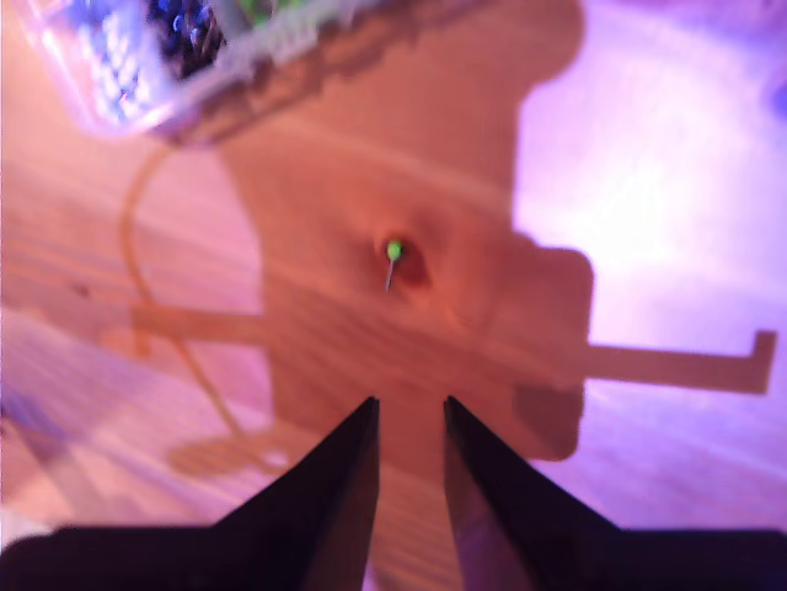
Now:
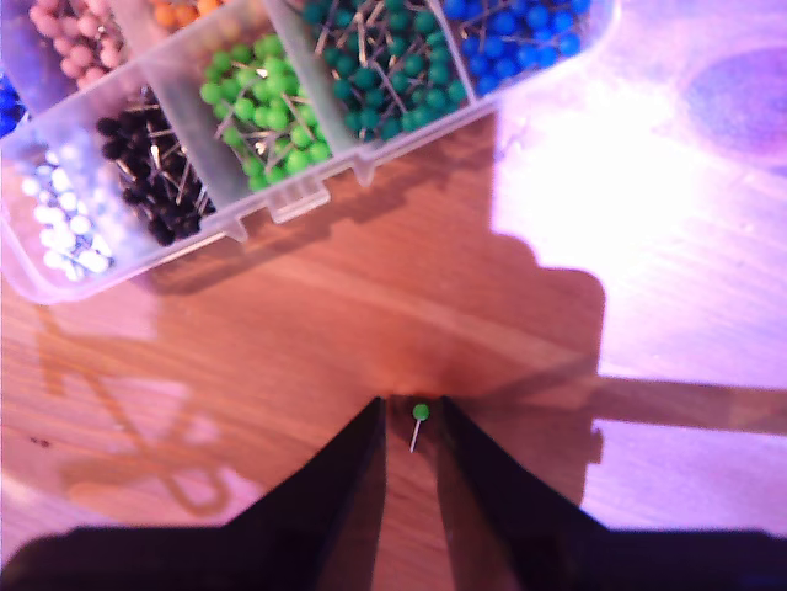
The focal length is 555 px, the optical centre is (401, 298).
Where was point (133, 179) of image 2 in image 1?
[167, 35]
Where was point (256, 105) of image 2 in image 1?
out of view
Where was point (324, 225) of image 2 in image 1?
[318, 81]
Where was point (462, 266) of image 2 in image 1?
[430, 118]
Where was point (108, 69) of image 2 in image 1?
out of view
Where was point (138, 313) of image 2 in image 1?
[165, 168]
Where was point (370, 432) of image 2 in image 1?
on the gripper
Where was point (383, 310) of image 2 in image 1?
[364, 160]
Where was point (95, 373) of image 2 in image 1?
[128, 224]
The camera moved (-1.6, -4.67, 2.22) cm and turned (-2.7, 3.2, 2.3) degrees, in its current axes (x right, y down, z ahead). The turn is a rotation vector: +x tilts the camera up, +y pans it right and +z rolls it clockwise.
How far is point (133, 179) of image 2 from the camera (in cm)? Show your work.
In image 1: (167, 35)
Lens distortion: small
With the camera's turn undone = (167, 35) rotated by (2.7, -3.2, -2.3) degrees = (112, 5)
Shift in y = 5 - 179 = -174 px
Pixels from centre = 5 - 298 = -293 px
Depth = (focal length * move down - pixels from centre * move ahead) / shift = (555 * (-4.67) - (-293) * 2.22) / (-174) = (-2591.85 - (-650.46)) / (-174) = -1941.39 / (-174) = 11.2 cm
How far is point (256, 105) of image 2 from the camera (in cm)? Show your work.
In image 1: out of view, so can't triangulate
Estimated depth ~ 10.6 cm
